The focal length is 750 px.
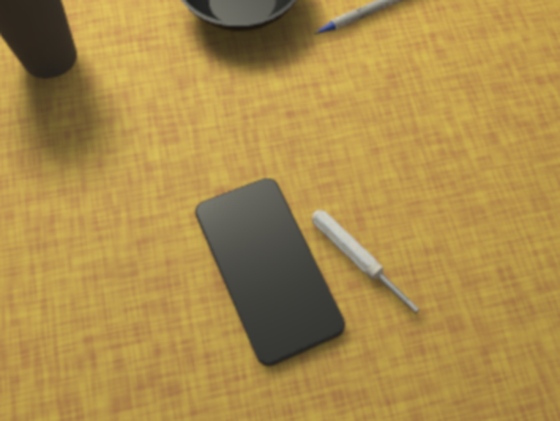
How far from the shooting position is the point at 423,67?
0.66 m

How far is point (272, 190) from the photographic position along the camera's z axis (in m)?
0.60

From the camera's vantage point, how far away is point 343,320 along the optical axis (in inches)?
21.48

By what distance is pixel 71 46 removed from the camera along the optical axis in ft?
2.16

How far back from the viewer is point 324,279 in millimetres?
562

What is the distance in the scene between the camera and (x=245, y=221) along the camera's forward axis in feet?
1.93

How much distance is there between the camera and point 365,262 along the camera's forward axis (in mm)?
561

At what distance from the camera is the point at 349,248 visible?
1.860 ft

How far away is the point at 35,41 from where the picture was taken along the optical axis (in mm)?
621
